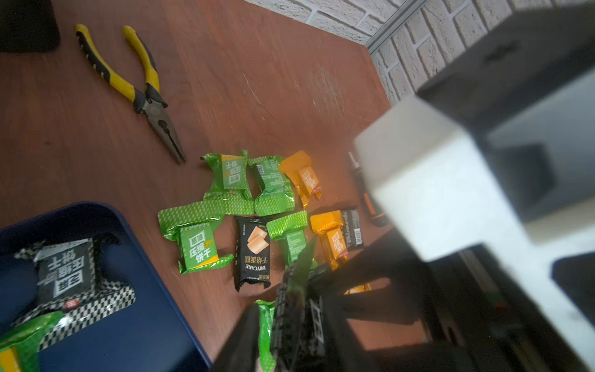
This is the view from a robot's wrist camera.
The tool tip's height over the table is 17 centimetres.
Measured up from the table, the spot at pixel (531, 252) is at 25 centimetres.
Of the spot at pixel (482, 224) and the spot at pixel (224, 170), the spot at pixel (224, 170) is lower.
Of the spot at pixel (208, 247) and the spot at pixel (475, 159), the spot at pixel (208, 247) is lower.
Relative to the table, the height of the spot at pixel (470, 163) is 25 centimetres.
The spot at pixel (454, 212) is 24 centimetres above the table.
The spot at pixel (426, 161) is 24 centimetres above the table.
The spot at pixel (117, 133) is 0 centimetres above the table.
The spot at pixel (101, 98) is 0 centimetres above the table.
